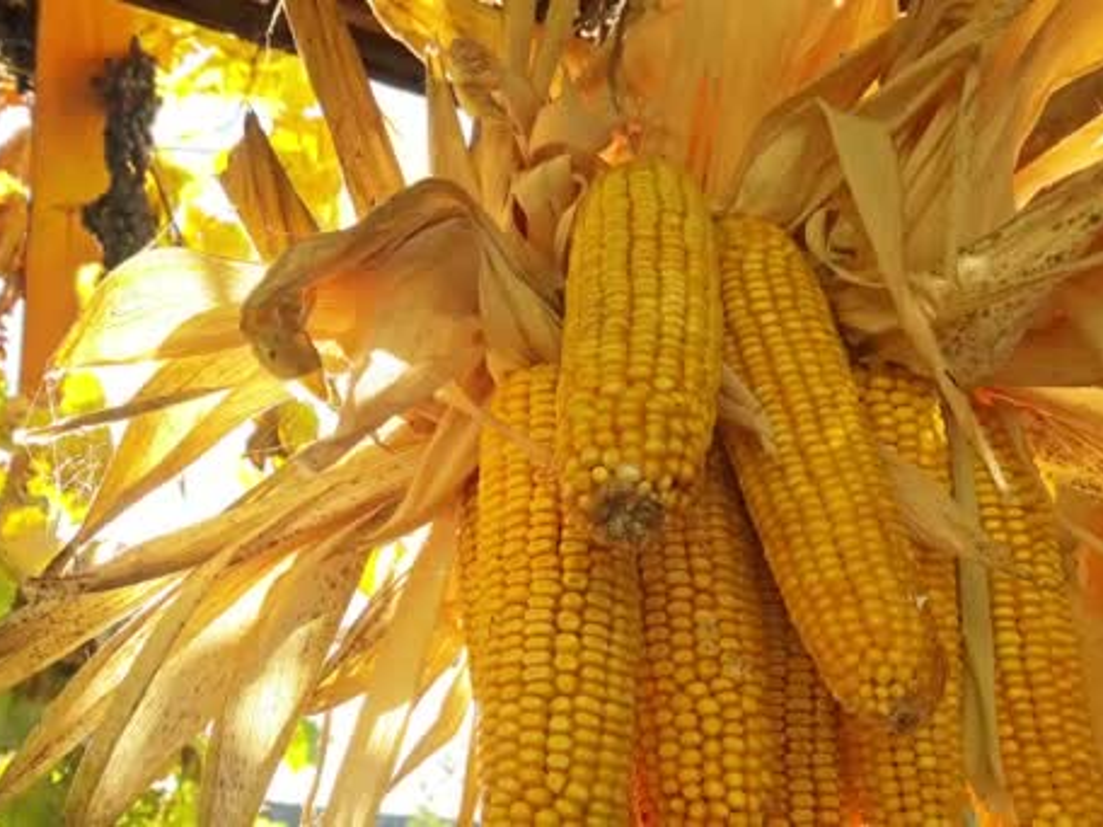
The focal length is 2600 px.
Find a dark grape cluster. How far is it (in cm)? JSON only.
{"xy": [124, 155], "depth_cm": 177.7}
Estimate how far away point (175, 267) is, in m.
1.323
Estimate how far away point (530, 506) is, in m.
1.173
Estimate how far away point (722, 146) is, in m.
1.336
